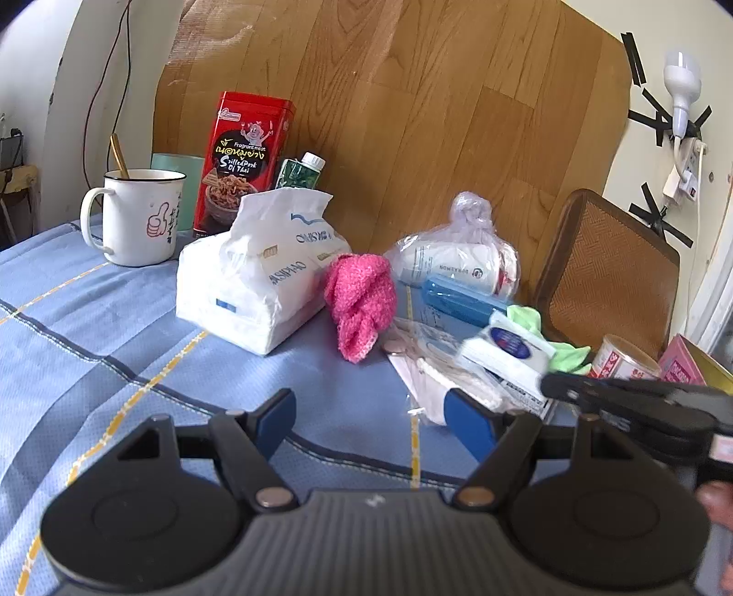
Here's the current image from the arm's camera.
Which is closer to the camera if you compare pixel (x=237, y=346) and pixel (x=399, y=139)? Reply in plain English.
It's pixel (x=237, y=346).
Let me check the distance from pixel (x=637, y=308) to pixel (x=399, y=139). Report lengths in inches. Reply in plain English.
About 20.0 inches apart.
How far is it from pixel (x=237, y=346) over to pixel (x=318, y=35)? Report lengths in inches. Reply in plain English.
The distance is about 17.7 inches.
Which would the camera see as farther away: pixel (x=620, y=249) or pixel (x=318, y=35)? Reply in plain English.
That would be pixel (x=620, y=249).
